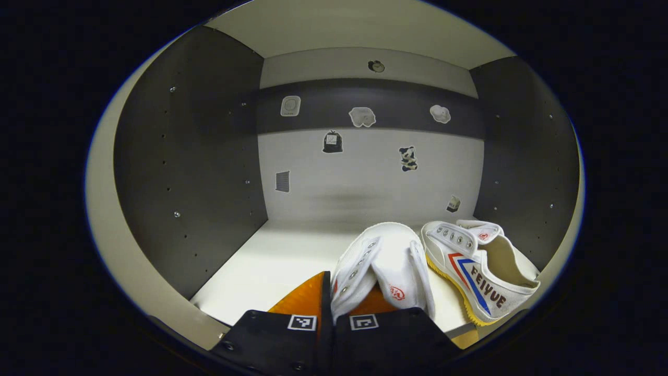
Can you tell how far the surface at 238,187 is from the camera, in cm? roughly 26.3 cm
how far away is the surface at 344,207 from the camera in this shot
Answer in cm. roughly 34.9 cm
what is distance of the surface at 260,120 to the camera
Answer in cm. roughly 29.7 cm
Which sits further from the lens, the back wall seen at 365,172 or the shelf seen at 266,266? the back wall
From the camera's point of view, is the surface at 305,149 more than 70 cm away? no
